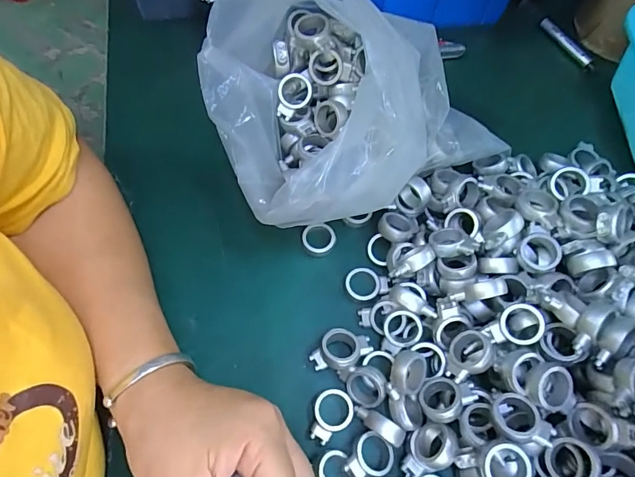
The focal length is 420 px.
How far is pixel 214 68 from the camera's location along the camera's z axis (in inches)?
11.58

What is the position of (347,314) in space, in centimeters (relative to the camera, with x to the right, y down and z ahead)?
(2.2, 5.6, 30.7)

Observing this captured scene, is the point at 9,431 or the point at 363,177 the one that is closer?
the point at 9,431

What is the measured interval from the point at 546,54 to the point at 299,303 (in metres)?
0.35

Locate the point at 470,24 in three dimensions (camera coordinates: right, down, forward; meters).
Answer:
(0.153, -0.215, 0.420)

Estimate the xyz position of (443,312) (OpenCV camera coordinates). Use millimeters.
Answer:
(82, 48, 274)

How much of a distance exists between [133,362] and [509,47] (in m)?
0.43

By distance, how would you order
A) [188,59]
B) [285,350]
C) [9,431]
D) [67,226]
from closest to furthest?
[9,431] < [67,226] < [285,350] < [188,59]

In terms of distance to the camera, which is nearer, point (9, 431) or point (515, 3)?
point (9, 431)

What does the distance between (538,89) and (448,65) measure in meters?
0.09

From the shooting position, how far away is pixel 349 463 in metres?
0.25

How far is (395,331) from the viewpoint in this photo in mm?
293

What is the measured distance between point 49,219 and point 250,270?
0.446 ft

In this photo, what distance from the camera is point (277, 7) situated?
0.988ft

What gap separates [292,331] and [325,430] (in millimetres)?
70

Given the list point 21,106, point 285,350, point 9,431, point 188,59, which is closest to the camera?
point 9,431

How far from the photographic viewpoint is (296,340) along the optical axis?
30.0 cm

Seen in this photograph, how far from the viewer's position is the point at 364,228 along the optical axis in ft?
1.10

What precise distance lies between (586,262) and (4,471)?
32.0cm

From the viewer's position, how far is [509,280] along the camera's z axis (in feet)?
0.93

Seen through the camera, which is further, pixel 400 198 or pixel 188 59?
pixel 188 59

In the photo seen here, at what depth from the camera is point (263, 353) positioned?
29.8 cm

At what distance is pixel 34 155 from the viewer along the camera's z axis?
0.753ft
